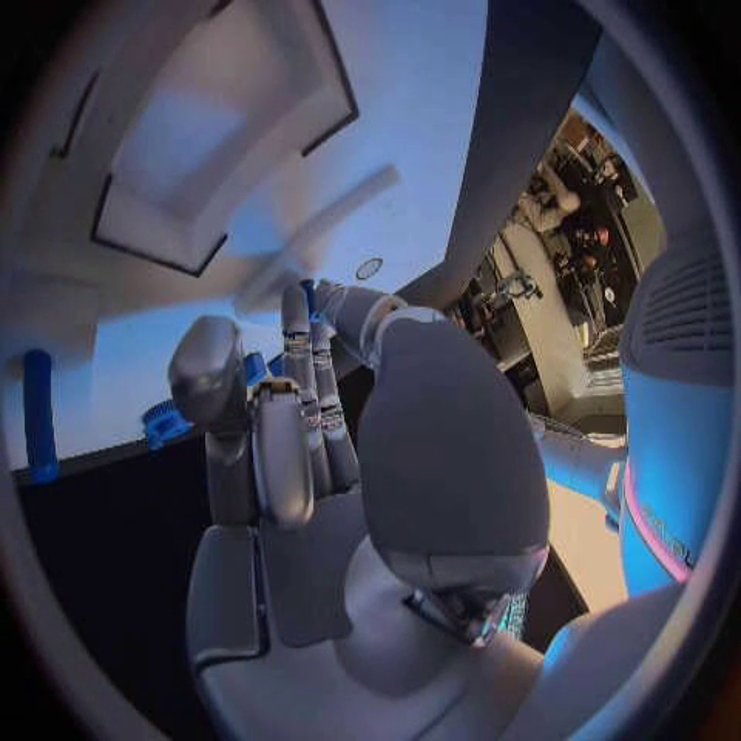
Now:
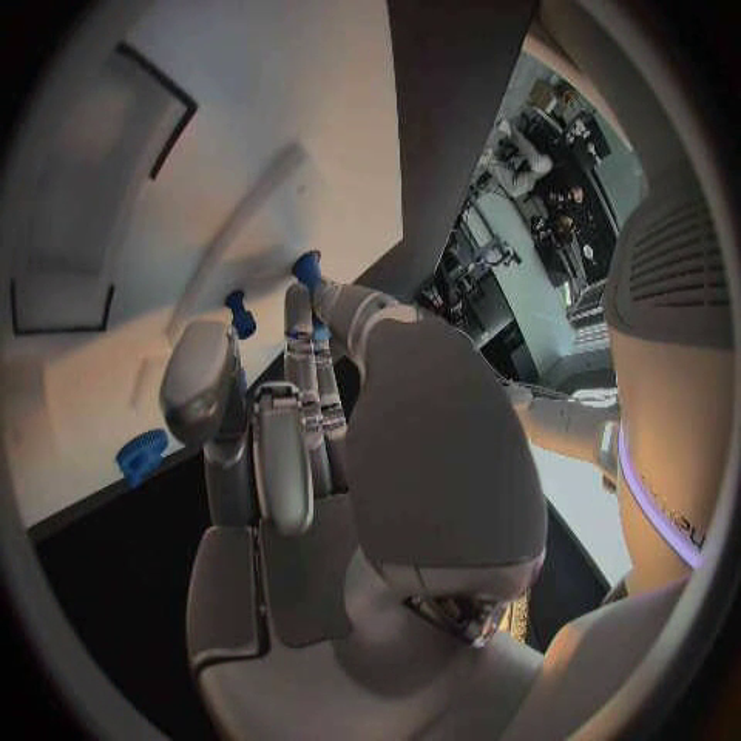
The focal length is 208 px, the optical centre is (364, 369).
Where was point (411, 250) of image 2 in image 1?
[446, 273]
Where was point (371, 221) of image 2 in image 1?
[423, 242]
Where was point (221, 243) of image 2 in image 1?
[312, 233]
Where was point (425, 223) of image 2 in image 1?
[463, 250]
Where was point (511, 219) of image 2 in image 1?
[536, 253]
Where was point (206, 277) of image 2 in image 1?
[290, 259]
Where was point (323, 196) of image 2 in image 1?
[396, 214]
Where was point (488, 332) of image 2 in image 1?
[504, 363]
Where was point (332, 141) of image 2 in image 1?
[415, 171]
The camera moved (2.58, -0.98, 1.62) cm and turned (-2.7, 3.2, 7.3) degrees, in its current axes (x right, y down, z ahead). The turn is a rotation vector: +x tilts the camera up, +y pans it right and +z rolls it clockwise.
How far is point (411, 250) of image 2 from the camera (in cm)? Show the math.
Match in image 1: (446, 273)
Lens distortion: too large to triangulate
Depth ≈ 27.3 cm
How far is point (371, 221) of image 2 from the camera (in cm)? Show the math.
Match in image 1: (423, 242)
Lens distortion: too large to triangulate
Depth ≈ 15.1 cm
